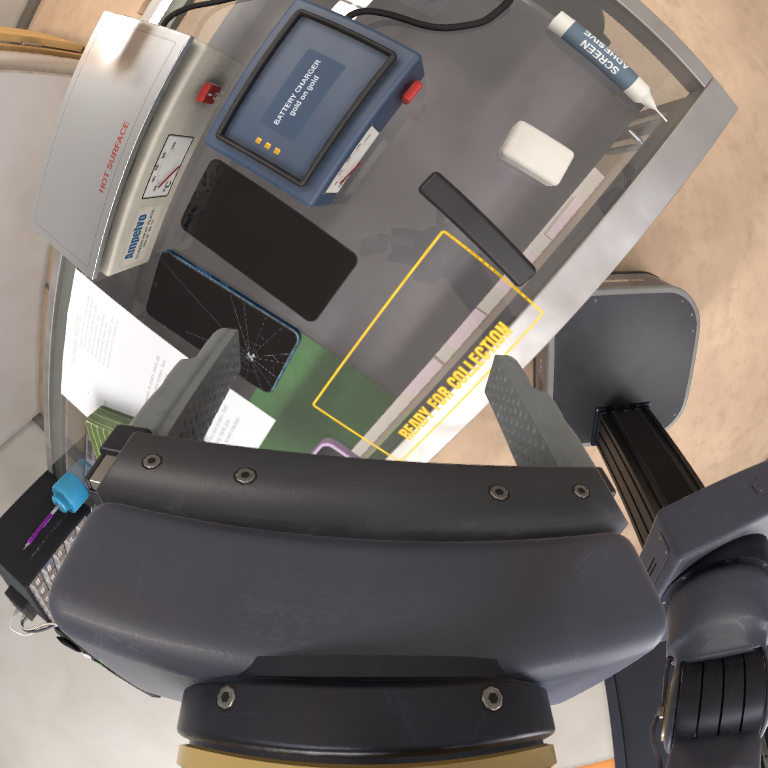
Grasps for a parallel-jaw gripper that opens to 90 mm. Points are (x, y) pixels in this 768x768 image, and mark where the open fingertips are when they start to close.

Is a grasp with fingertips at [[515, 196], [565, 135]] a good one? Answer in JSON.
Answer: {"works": true}

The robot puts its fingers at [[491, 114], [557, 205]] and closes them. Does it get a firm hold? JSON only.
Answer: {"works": true}

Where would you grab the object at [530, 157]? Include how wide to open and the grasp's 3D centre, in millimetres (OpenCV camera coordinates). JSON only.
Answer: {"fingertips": [[513, 185], [544, 129]], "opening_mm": 52, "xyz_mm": [106, -166, 232]}

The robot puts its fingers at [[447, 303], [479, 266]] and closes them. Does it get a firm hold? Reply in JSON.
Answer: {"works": false, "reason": "misses"}

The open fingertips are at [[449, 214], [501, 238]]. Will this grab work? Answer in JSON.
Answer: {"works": false, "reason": "too_narrow"}

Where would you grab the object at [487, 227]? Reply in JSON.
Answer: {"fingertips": [[456, 245], [495, 207]]}

